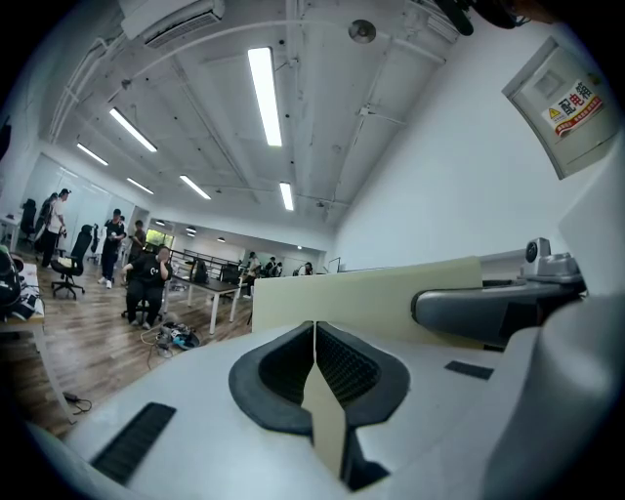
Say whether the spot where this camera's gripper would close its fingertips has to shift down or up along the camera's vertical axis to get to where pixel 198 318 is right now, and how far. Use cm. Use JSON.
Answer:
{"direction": "down", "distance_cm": 125.1}

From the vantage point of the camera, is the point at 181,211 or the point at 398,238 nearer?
the point at 398,238

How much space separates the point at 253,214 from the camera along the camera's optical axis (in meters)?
4.700

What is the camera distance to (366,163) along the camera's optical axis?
2.154 meters

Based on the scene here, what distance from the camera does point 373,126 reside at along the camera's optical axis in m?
1.500

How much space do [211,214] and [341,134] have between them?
483.0cm

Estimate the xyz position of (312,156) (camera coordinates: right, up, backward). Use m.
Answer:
(-0.025, 1.682, -2.432)

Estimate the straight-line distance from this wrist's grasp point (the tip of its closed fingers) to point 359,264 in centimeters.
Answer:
209.0

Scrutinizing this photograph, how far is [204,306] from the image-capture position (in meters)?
2.851

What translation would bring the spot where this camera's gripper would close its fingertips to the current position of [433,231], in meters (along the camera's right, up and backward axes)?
(0.779, 0.165, -0.702)

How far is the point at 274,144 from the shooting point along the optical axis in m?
1.682

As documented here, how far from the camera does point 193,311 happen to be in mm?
2418

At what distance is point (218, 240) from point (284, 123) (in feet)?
15.167

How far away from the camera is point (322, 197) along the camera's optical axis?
3.673m

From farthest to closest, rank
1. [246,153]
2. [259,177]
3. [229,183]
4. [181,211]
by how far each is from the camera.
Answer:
[181,211]
[229,183]
[259,177]
[246,153]

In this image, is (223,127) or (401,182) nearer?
(401,182)

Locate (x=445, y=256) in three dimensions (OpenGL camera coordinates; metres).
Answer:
(0.757, -0.043, -0.676)

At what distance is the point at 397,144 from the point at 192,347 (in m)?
3.527

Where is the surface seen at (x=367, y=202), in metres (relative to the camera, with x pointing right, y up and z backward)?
(0.875, 0.747, -2.240)

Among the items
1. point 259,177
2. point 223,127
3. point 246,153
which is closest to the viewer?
point 223,127

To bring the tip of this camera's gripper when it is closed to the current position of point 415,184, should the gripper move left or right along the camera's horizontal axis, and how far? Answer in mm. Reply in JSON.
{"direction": "right", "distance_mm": 859}

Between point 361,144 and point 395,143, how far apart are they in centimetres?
55.0

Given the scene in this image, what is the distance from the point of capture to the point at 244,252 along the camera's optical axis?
502.2 cm

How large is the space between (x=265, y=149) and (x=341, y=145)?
1.503 meters

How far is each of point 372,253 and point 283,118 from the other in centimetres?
235.7

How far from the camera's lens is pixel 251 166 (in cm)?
305.8

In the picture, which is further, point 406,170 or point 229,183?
point 229,183
